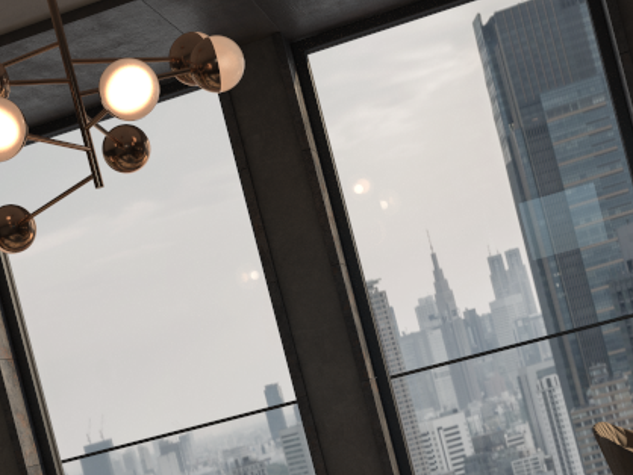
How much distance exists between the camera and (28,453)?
7.08 meters

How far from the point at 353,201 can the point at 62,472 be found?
2.18 m

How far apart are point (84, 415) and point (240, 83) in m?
1.98

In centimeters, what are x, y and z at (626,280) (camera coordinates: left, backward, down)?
(-154, -684, 23)

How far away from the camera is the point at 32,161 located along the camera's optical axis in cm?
743

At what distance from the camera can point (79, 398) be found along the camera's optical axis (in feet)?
23.9

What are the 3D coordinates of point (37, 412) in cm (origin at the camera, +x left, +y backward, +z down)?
(155, -728, 96)

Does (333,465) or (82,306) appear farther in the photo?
(82,306)

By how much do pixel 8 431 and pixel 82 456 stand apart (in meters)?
0.45

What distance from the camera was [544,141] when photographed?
6.96 metres

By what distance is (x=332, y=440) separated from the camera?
676 cm

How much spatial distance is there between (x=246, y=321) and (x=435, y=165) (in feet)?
4.18

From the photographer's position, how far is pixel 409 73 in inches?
280

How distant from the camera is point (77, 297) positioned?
7.33 meters

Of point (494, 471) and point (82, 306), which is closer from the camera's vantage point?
point (494, 471)

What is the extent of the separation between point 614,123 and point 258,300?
2002 mm

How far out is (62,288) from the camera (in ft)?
24.1

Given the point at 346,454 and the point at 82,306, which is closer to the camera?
the point at 346,454

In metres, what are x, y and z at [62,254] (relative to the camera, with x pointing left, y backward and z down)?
(1.40, -7.36, 0.09)

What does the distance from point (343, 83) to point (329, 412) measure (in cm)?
172

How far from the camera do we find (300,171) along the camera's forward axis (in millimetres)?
6887
